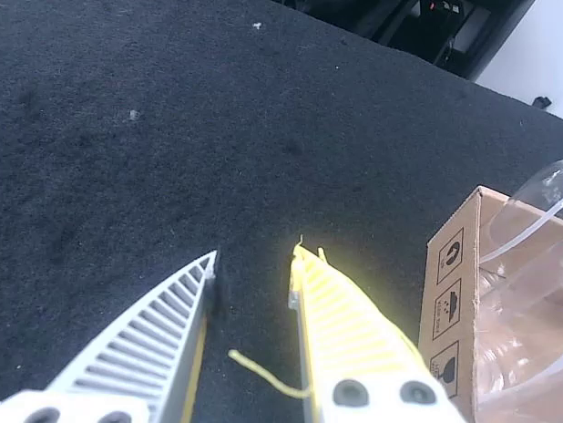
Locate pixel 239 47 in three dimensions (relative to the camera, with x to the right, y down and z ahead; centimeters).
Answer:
(-3.4, -13.3, 33.5)

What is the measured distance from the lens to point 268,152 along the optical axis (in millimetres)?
268

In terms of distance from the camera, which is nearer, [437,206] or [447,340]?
[447,340]

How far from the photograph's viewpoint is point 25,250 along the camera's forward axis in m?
0.189

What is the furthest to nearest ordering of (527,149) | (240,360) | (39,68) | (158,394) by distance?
1. (527,149)
2. (39,68)
3. (240,360)
4. (158,394)

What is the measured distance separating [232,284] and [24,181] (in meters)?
0.120

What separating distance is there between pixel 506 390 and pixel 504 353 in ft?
0.066

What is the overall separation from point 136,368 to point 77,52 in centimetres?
26.4

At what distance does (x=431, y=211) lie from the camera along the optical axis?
271 mm

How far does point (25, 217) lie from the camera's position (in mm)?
198

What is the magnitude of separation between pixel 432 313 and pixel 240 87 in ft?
0.652

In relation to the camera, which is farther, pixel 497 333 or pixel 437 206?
pixel 437 206

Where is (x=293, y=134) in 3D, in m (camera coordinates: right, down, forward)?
(0.008, -0.053, 0.286)

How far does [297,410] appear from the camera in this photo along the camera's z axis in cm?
17.6

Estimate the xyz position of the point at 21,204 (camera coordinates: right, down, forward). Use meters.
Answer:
(-0.129, -0.003, 0.202)

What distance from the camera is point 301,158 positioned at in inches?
10.73

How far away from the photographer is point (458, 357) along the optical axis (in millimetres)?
169

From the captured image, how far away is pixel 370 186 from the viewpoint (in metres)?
0.272

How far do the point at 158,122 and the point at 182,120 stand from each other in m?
0.015

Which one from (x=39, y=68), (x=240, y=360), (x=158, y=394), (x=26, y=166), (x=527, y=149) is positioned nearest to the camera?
(x=158, y=394)

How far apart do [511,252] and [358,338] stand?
0.170m

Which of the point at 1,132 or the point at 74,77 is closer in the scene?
the point at 1,132

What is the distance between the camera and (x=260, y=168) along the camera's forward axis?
0.258 m
